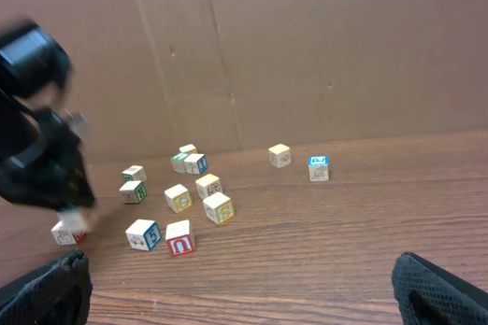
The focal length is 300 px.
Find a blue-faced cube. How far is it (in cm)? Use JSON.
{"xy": [317, 161], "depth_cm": 48.3}
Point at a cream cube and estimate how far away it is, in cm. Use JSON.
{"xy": [179, 202], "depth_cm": 47.7}
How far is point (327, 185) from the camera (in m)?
0.47
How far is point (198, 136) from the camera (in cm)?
67.2
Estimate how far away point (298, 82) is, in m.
0.58
